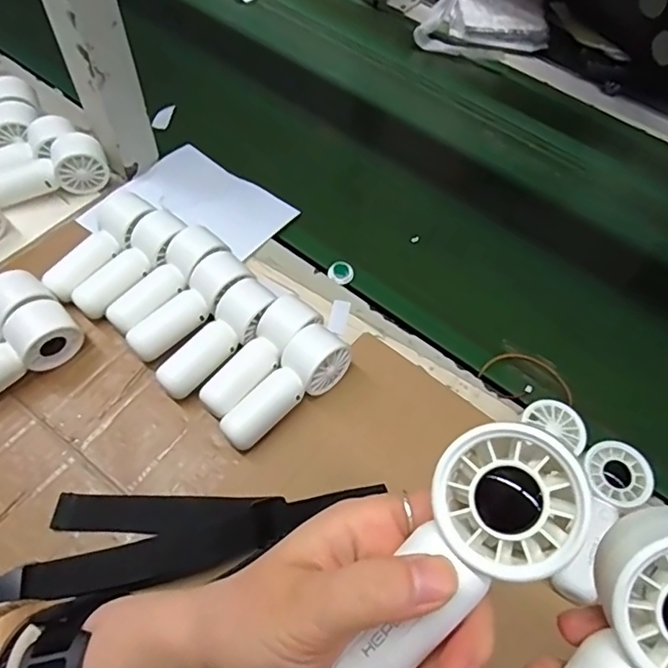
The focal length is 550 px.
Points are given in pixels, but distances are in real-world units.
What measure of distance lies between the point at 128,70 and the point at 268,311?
256 mm

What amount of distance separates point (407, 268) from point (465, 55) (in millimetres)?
288

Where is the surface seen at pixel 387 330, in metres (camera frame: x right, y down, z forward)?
(0.047, -0.003, 0.479)

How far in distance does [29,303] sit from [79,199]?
6.34 inches

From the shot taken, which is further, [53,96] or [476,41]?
[476,41]

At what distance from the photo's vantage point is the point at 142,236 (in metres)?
0.463

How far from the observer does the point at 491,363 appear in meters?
0.467

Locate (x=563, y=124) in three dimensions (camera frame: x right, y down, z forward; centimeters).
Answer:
(28.9, -26.3, 69.1)

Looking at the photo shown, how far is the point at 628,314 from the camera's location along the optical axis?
0.714 meters

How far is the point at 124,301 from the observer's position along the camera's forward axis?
445mm

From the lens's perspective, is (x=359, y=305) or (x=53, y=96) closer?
(x=359, y=305)

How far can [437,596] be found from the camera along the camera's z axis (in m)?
0.166

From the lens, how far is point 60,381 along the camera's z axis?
0.439 metres

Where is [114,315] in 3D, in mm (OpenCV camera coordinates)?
(-175, -14, 440)

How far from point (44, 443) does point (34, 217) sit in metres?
0.234

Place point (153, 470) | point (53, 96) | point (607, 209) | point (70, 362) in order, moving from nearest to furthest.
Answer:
point (153, 470)
point (70, 362)
point (53, 96)
point (607, 209)

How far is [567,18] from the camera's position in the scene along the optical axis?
740 mm

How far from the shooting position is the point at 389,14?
754 mm

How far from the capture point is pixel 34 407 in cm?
42.4

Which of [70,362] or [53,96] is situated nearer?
[70,362]

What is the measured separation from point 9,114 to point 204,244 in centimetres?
25.9

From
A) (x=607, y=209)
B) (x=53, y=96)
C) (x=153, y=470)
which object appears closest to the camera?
(x=153, y=470)

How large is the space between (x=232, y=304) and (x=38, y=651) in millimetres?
259
